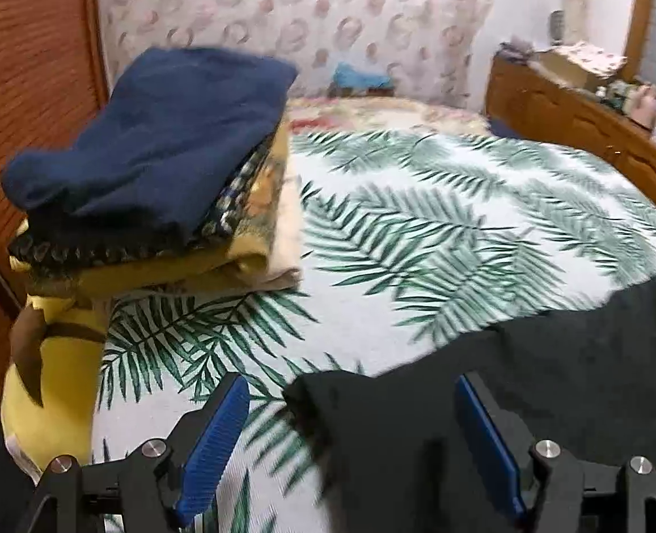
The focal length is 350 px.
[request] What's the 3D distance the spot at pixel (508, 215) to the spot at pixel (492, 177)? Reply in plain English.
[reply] Somewhere around 0.071 m.
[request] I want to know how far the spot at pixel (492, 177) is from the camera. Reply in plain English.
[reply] Roughly 0.316 m.
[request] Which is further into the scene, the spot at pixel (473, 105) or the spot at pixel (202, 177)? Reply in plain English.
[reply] The spot at pixel (473, 105) is further.
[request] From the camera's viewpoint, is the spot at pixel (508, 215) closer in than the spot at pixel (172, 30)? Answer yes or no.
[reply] yes
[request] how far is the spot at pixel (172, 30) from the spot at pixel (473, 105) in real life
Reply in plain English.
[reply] Straight line: 1.836 m.
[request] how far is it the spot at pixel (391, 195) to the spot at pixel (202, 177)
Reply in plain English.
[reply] They're about 0.176 m apart.
